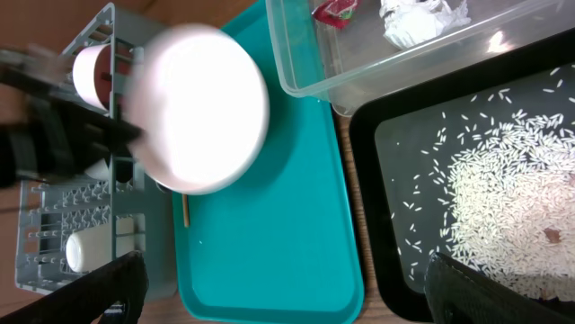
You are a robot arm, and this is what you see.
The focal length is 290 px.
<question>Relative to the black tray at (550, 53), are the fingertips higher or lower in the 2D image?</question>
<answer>lower</answer>
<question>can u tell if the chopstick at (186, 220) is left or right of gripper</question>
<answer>left</answer>
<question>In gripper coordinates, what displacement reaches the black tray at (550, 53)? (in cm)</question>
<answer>right: 18.5 cm; up: 5.5 cm; forward: 14.6 cm</answer>
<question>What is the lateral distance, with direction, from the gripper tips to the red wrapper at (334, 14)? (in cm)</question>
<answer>right: 5.0 cm</answer>
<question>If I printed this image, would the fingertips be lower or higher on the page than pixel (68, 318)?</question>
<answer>higher</answer>
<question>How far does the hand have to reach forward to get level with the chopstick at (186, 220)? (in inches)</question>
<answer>approx. 12.2 in</answer>
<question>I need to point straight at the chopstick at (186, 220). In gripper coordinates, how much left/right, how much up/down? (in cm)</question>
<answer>left: 15.9 cm; down: 20.8 cm</answer>
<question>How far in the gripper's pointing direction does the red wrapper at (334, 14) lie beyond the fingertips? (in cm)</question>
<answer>approx. 26.6 cm</answer>
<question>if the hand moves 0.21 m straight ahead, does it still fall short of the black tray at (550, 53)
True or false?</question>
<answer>false</answer>
